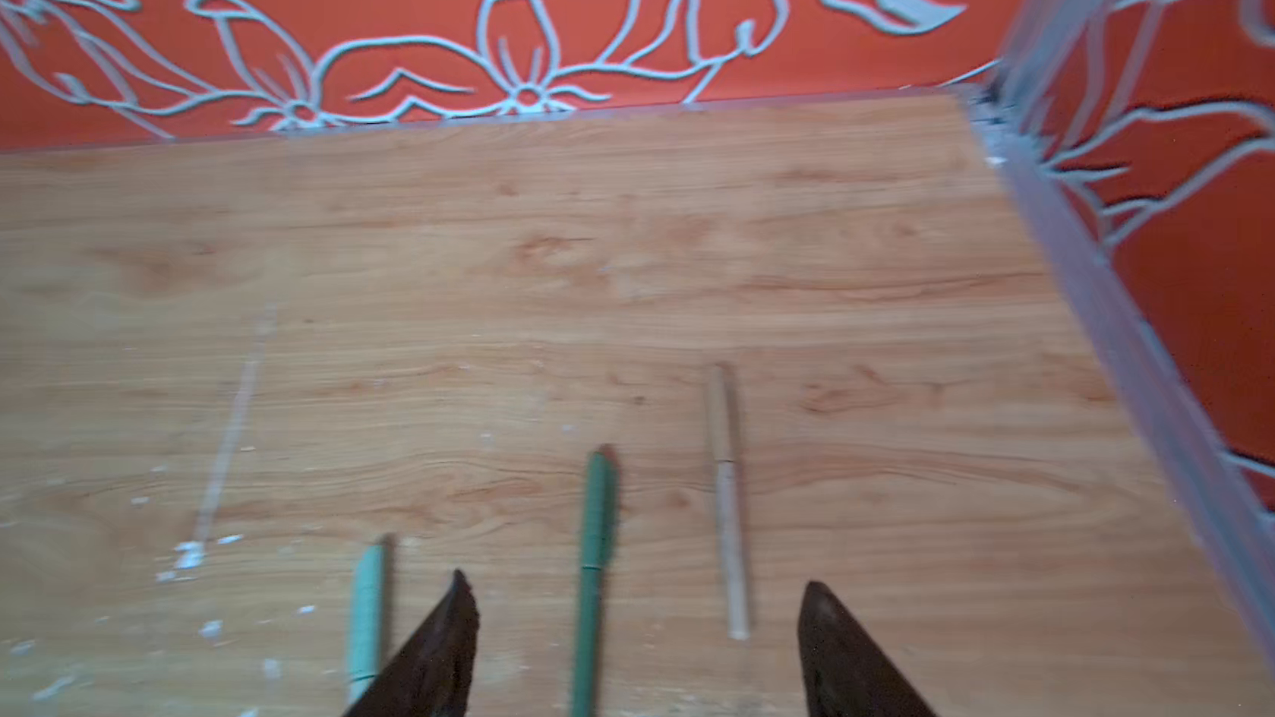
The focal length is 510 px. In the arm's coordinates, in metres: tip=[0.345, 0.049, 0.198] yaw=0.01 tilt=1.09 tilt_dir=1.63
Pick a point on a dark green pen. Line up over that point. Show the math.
Dark green pen: pixel (601, 502)
Going straight down, the gripper lands at: (670, 670)
Gap right in the picture ≈ -0.033 m
Gap up in the picture ≈ 0.073 m
Picture right, in the arm's axes = (cos(yaw), sin(yaw)) = (cos(0.01), sin(0.01)) = (1.000, 0.010)
Picture up, in the arm's axes = (-sin(yaw), cos(yaw)) = (-0.010, 1.000)
Move = gap right × picture right + gap up × picture up = -0.033 × (1.000, 0.010) + 0.073 × (-0.010, 1.000) = (-0.034, 0.073) m
Goal = tip + move = (0.345, 0.049) + (-0.034, 0.073) = (0.311, 0.122) m
Distance to move = √((-0.034)² + 0.073²) = 0.081 m
Already lined up (within 0.02 m)? 0.081 ≥ 0.02, so no
